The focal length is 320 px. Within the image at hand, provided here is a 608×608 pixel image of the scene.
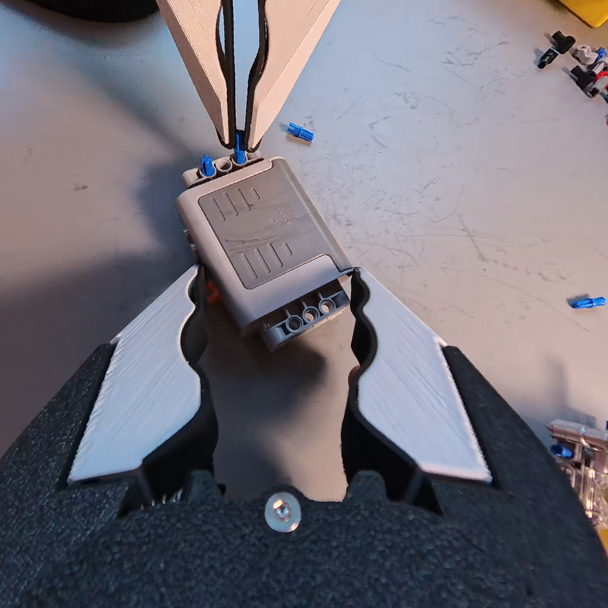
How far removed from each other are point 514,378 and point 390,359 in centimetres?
12.2

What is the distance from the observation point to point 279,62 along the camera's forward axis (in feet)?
0.364

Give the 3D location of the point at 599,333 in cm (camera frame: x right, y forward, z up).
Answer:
(16.3, 19.1, -1.6)

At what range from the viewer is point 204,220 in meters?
0.133

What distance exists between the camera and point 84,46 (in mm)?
183

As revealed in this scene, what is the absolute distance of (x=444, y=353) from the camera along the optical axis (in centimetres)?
9.2

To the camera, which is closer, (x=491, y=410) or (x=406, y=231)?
(x=491, y=410)

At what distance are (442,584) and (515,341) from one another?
0.540 feet

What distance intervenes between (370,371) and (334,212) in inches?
4.70

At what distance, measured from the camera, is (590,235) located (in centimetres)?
20.9

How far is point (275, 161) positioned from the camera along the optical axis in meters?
0.146

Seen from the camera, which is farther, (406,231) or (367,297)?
(406,231)

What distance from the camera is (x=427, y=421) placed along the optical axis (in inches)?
2.87

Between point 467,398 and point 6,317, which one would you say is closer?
point 467,398

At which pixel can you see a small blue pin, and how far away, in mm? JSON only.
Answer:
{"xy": [239, 152], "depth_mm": 143}

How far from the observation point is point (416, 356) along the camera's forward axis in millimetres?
90

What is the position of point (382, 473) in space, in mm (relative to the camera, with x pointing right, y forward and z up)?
(16, 70, -36)

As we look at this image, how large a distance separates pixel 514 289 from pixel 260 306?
0.148 m
